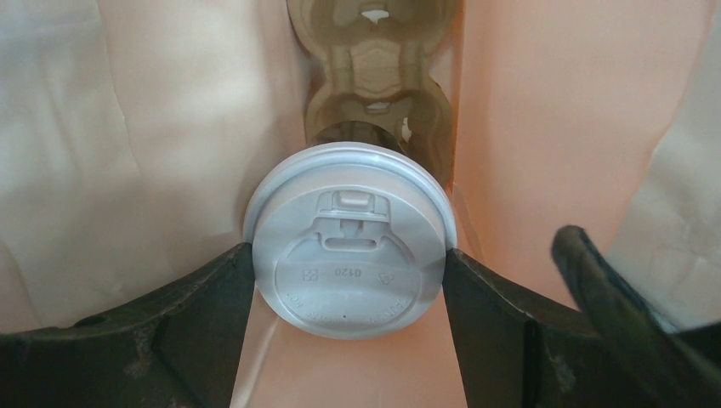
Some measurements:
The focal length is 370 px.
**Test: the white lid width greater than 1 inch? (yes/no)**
yes

